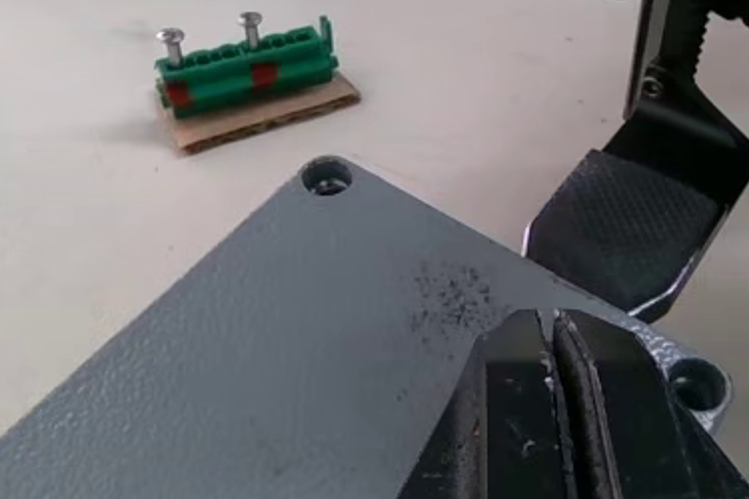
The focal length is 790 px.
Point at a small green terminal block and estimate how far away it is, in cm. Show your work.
Location: (230, 74)
Edges: (158, 91), (333, 48)
Span in pixels = √((333 − 158)² + (91 − 48)²) = 180 px
Physical span ≈ 4.7 cm
Distance from the camera = focal length × physical span ÷ span in pixels = 790 × 4.7 ÷ 180 = 20.6 cm
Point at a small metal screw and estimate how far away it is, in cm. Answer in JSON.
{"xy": [248, 20], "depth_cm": 20.0}
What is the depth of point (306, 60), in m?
0.21
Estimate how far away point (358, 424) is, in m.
0.10
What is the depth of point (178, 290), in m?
0.11
